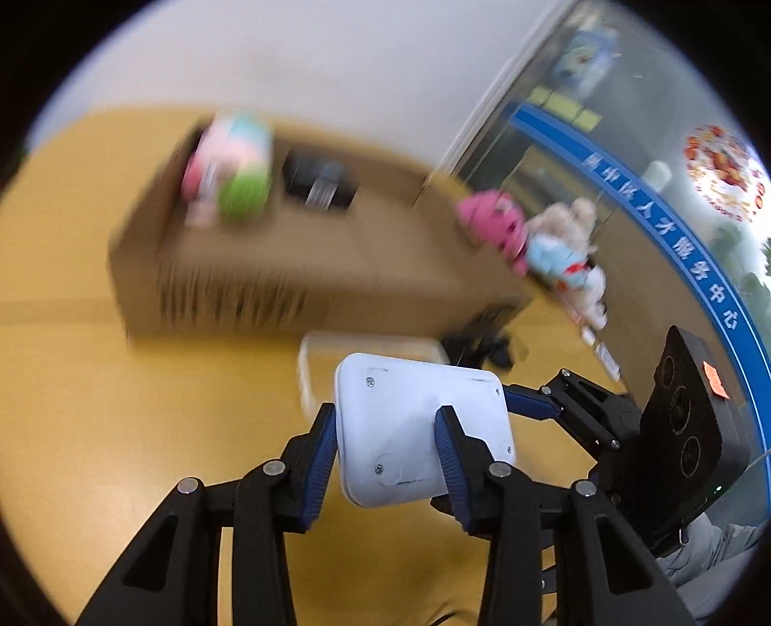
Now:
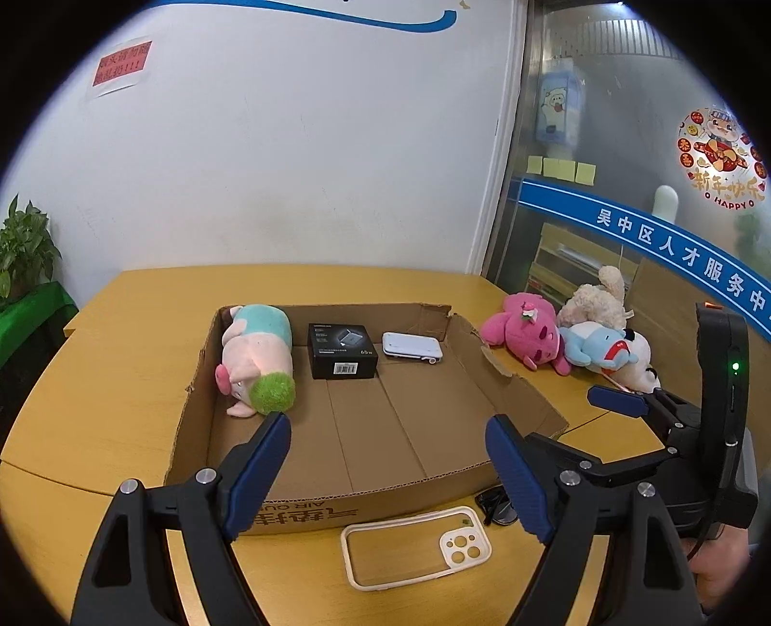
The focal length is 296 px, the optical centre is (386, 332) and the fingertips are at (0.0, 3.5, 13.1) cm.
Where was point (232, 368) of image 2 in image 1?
[208, 161]
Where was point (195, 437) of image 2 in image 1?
[149, 228]
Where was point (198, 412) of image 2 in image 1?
[158, 205]
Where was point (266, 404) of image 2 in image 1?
[236, 202]
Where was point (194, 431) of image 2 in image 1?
[152, 220]
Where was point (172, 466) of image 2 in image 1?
[127, 238]
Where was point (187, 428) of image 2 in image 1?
[145, 213]
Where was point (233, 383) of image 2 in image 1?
[205, 178]
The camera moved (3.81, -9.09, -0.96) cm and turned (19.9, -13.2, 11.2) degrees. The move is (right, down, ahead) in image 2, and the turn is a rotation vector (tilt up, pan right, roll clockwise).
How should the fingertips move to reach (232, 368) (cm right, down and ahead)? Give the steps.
Match in image 1: (208, 161)
Lens distortion: too large to triangulate
Depth by eye ~ 30.9 cm
Right of the camera ~ -17.9 cm
Down from the camera ~ 4.2 cm
Offset = (right, down, depth) - fingertips = (-17.9, 4.2, 30.9) - (0.0, 3.5, 13.1) = (-17.9, 0.7, 17.8) cm
Would the fingertips close on that exact spot? no
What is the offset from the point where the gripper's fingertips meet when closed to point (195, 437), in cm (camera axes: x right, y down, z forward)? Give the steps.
Match in image 1: (149, 228)
Lens distortion: too large to triangulate
Depth by eye ~ 24.9 cm
Right of the camera ~ -20.0 cm
Down from the camera ~ 11.1 cm
Offset = (right, down, depth) - fingertips = (-20.0, 11.1, 24.9) - (0.0, 3.5, 13.1) = (-20.0, 7.6, 11.8) cm
Would the fingertips close on that exact spot? no
